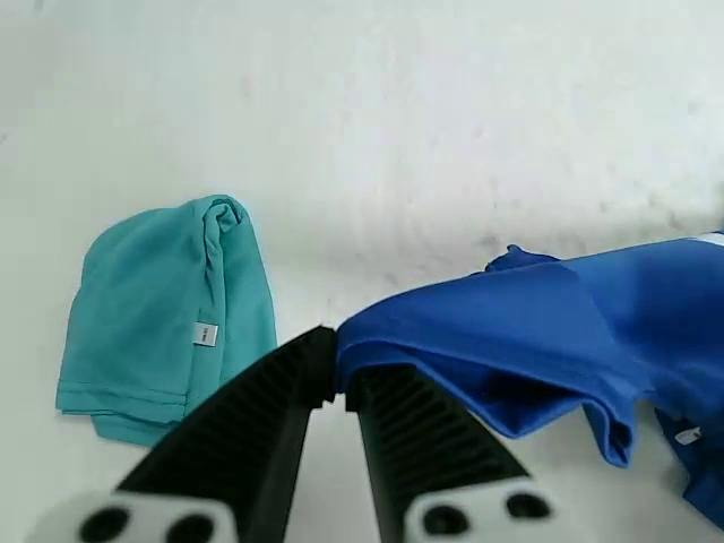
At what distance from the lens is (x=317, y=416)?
326mm

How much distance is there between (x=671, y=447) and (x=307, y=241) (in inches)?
9.74

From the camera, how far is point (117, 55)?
41.7 centimetres

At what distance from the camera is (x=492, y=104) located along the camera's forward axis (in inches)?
13.33

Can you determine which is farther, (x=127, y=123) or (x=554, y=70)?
(x=127, y=123)

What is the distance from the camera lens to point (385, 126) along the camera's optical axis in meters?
0.353

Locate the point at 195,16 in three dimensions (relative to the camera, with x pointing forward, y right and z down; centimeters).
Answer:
(40.6, -13.2, -20.2)

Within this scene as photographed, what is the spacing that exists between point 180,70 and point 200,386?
0.244 meters

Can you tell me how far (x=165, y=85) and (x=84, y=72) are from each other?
0.262 feet

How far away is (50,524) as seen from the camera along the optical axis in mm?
70

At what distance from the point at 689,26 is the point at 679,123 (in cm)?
6.7

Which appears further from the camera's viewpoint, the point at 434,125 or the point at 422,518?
the point at 434,125

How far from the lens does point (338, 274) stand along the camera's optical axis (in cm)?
34.1

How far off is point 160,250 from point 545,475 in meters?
0.277

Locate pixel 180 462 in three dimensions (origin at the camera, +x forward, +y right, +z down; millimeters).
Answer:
(87, -31, 32)

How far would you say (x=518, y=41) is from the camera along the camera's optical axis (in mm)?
343

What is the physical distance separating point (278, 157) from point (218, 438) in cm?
29.7

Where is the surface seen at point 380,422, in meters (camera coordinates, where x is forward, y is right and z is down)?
(0.102, 0.004, 0.030)

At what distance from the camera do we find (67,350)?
14.21 inches

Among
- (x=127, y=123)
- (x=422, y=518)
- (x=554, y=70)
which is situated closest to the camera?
(x=422, y=518)

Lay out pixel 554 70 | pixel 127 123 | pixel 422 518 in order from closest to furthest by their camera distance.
pixel 422 518, pixel 554 70, pixel 127 123

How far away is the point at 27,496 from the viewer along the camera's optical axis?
364 mm

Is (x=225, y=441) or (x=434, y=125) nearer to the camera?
(x=225, y=441)
